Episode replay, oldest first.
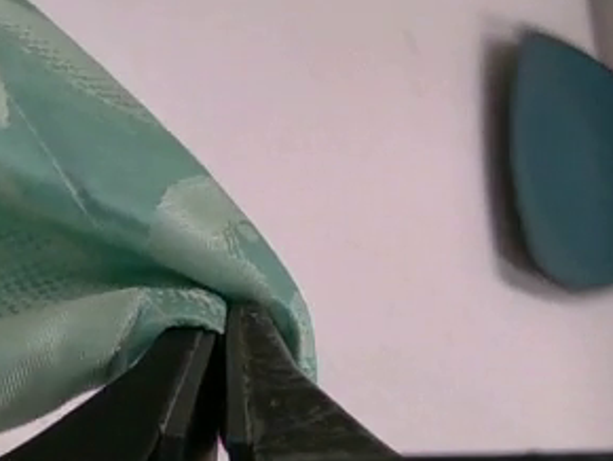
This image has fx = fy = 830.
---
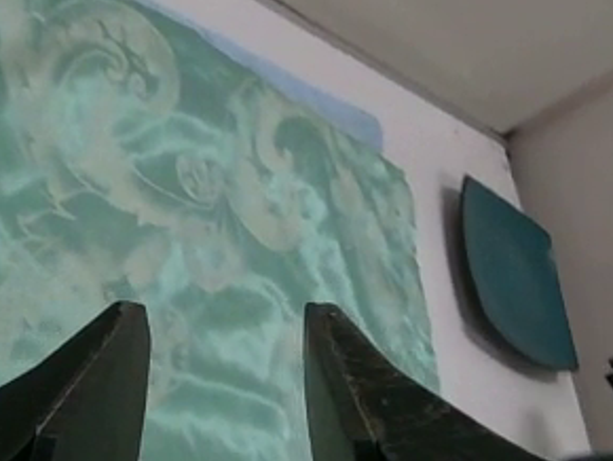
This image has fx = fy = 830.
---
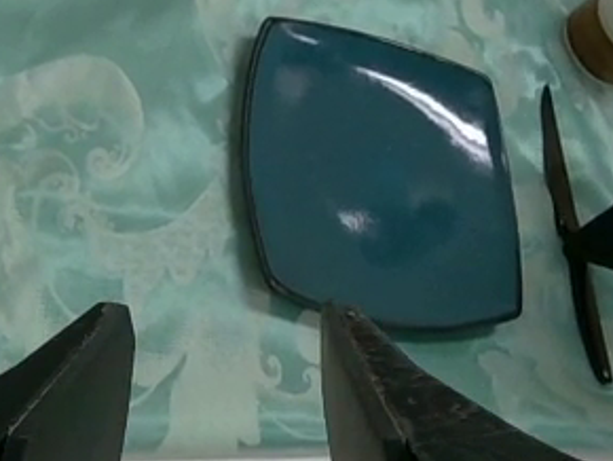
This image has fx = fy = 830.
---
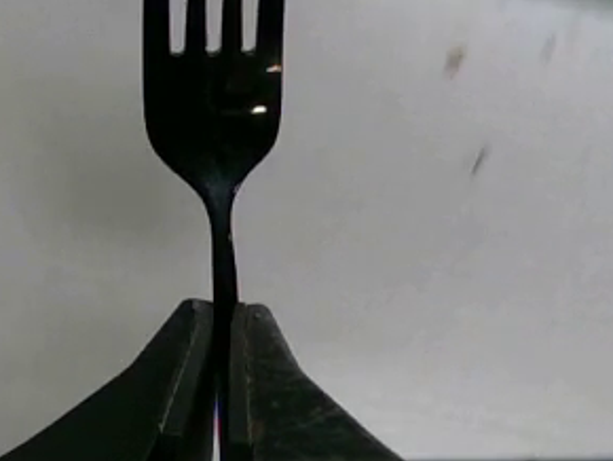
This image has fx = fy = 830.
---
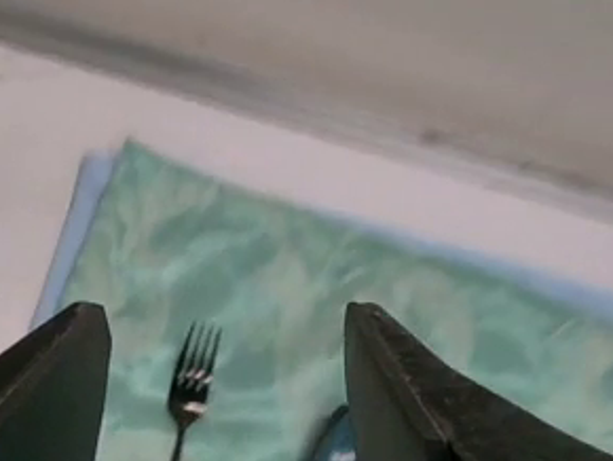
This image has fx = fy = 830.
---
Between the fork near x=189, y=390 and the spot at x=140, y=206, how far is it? 0.131 m
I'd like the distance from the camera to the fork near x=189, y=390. 0.496 m
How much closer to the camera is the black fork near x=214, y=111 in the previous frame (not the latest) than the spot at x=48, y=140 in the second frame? 0.317 m
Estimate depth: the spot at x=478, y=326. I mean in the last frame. 0.571 m
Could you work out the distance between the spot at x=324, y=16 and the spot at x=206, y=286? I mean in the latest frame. 0.213 m
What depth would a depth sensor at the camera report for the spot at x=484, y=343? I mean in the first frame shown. 0.522 m
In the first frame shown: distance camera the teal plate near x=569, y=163 0.591 m
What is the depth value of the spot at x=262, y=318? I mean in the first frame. 0.134 m
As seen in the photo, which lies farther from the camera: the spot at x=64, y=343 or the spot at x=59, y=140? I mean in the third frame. the spot at x=59, y=140
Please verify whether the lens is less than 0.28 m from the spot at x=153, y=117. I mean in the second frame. no
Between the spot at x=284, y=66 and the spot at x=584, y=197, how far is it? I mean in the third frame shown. 0.243 m
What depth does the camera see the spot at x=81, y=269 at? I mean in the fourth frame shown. 0.215 m
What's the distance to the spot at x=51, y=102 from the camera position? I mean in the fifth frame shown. 0.578 m
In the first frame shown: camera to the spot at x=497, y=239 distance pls 0.545 m
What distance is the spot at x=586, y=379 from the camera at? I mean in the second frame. 0.937 m
